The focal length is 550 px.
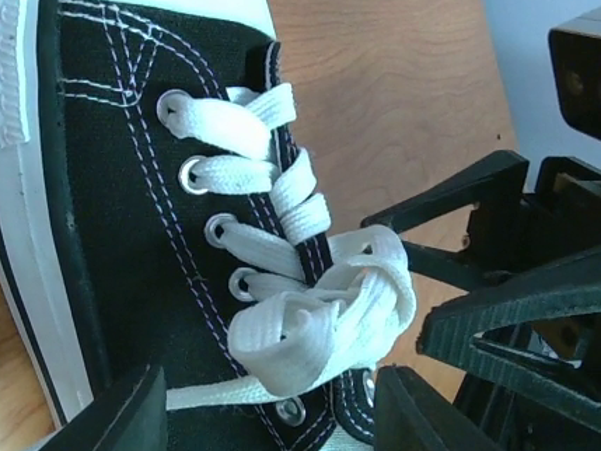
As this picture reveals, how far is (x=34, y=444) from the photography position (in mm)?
125

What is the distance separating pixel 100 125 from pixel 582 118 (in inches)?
6.94

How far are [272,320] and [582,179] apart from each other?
17.7cm

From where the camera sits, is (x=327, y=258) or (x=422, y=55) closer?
(x=327, y=258)

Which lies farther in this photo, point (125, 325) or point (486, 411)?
point (486, 411)

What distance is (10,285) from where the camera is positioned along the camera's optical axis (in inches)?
4.68

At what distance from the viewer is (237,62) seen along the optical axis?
5.62 inches

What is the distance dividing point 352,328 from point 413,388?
36 millimetres

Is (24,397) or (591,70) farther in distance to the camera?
(591,70)

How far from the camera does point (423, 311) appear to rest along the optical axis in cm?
33.2

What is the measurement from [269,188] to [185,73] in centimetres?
3.5

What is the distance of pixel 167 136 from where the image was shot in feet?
0.422

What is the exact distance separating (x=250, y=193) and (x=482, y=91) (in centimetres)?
43.6

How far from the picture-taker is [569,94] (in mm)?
211

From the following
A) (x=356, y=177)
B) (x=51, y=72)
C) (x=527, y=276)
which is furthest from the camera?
(x=356, y=177)

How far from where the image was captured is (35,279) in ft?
0.376

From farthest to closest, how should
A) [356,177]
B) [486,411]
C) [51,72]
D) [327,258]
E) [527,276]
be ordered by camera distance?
[486,411]
[356,177]
[527,276]
[327,258]
[51,72]

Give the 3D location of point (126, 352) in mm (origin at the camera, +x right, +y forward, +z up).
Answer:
(-39, 121, -28)

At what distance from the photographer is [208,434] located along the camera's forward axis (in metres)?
0.134

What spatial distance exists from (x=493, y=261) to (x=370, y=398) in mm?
130

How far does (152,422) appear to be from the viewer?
9.0 centimetres

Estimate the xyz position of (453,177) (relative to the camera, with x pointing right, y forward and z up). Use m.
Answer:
(0.065, 0.238, 0.021)

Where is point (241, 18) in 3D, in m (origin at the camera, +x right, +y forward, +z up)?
(-0.016, 0.146, 0.056)
